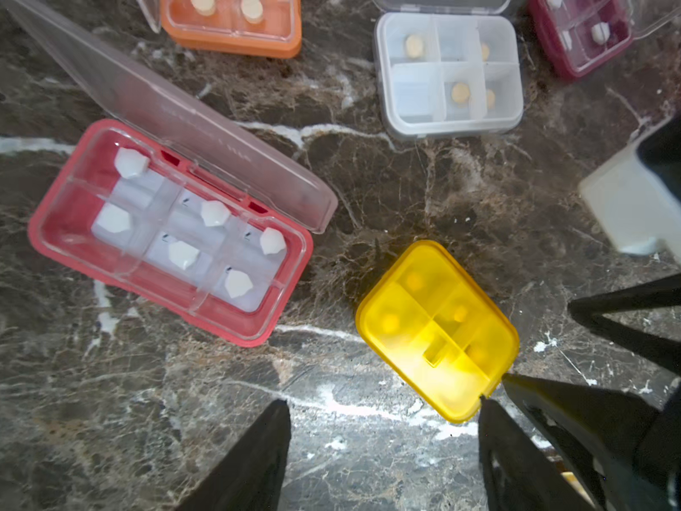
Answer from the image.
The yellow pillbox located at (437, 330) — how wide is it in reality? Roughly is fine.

4in

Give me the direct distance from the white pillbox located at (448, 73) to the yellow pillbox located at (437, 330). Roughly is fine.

6in

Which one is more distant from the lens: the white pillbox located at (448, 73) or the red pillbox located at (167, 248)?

the white pillbox

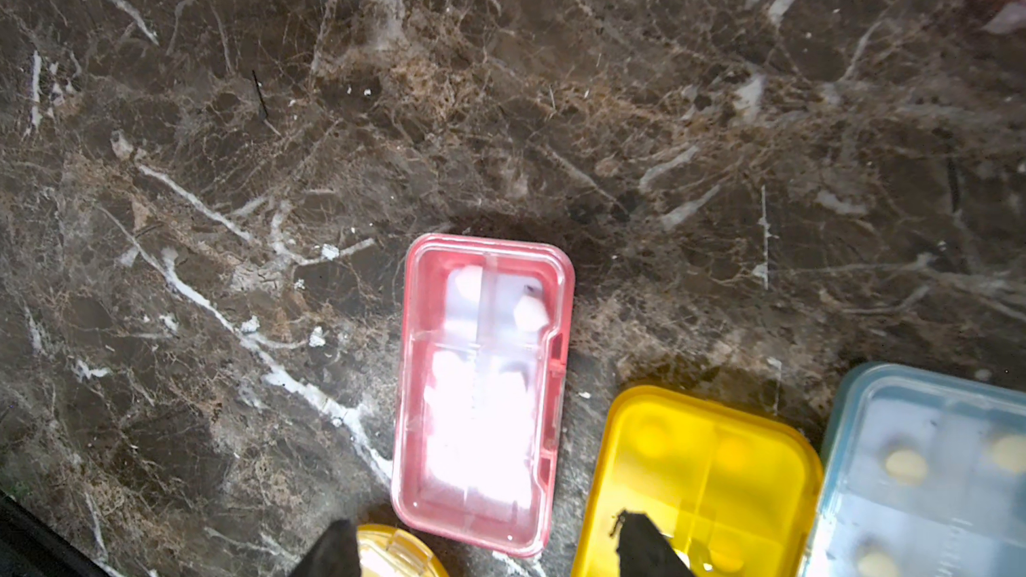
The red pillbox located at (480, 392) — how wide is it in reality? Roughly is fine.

3in

